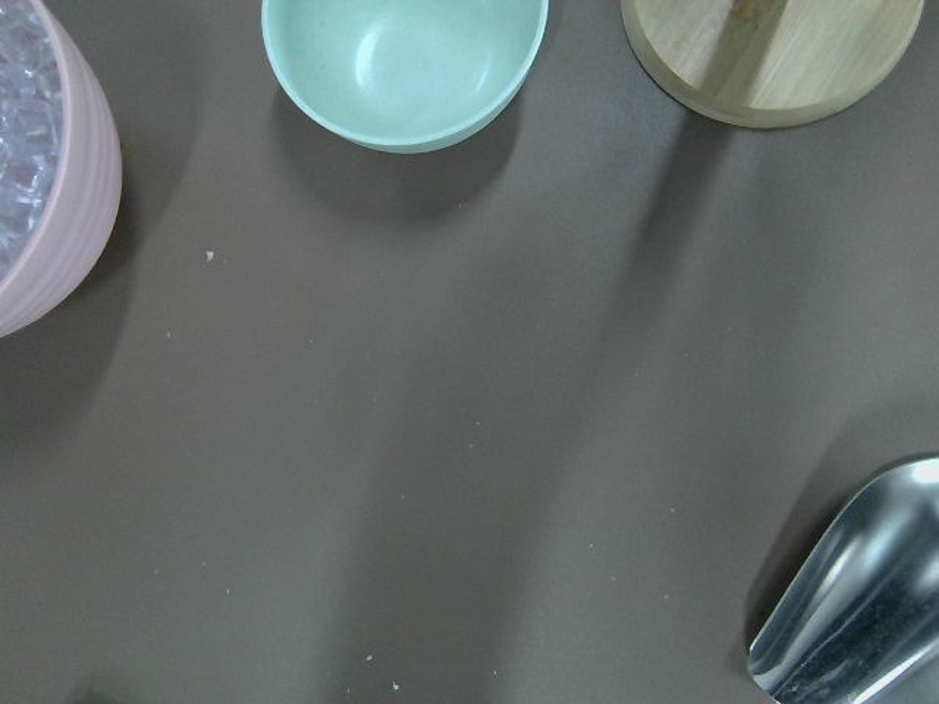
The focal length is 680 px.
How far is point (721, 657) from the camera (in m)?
0.33
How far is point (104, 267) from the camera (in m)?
0.38
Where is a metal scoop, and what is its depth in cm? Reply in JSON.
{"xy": [866, 602], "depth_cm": 30.6}
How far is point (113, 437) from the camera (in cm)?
37.2
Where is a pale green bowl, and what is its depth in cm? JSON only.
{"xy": [402, 57], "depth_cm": 36.5}
